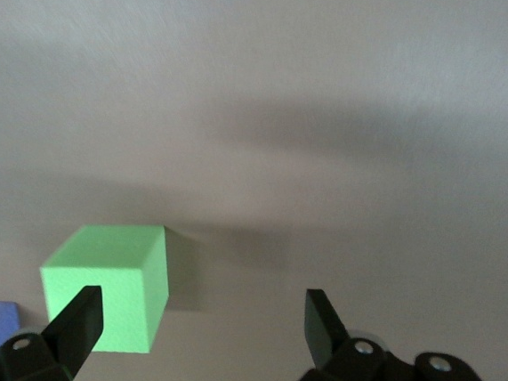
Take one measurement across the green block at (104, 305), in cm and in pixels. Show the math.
True span ~ 8.2 cm
Opposite edges: (104, 225), (104, 351)
Apparent span = 351 - 225 = 126 px
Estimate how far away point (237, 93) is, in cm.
22.4
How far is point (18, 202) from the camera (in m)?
0.251
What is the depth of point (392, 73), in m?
0.217
